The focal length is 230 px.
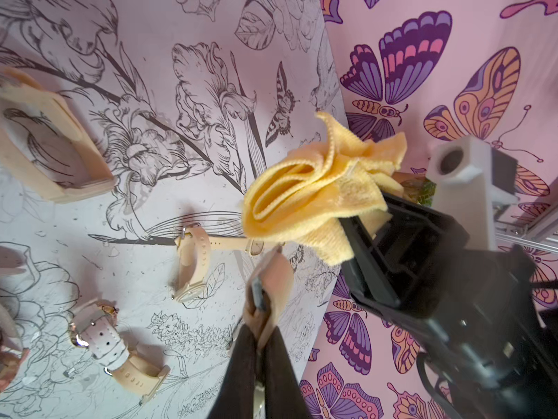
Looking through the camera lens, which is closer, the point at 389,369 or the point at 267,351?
the point at 267,351

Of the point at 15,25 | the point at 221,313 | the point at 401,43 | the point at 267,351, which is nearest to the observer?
the point at 267,351

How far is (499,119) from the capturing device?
43.3cm

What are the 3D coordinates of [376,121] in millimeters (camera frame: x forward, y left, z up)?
(540, -215, 184)

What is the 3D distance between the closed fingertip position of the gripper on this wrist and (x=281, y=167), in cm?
7.5

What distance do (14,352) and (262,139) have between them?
10.68 inches

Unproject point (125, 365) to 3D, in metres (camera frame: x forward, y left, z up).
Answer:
(0.184, 0.127, -0.119)

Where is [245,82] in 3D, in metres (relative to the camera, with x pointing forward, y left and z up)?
(0.249, 0.038, 0.128)

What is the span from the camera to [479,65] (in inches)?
14.46

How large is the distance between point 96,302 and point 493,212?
0.308m

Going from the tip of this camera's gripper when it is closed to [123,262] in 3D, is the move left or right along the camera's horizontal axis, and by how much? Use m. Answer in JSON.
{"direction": "left", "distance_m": 0.121}

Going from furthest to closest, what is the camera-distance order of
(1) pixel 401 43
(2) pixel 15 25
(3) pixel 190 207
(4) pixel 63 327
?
(1) pixel 401 43 → (3) pixel 190 207 → (4) pixel 63 327 → (2) pixel 15 25

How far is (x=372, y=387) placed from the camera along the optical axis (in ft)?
2.212

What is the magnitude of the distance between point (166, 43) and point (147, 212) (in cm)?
12.7

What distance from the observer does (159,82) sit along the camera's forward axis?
17.6cm

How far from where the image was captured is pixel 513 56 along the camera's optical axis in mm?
343

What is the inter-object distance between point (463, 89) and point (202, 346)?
21.34 inches

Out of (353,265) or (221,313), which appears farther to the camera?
(221,313)

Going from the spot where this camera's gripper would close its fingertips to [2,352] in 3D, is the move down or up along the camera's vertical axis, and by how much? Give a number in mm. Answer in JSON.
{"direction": "down", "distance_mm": 32}

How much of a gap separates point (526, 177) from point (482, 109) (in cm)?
21.6

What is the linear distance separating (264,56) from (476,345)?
0.954ft

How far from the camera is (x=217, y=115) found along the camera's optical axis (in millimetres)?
230

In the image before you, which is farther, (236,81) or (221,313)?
(221,313)

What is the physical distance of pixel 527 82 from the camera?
1.208ft

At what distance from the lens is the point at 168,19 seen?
0.558 feet

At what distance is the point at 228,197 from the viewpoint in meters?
0.271

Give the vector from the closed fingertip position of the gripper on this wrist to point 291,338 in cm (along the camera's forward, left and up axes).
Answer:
(46.2, -3.4, -23.3)
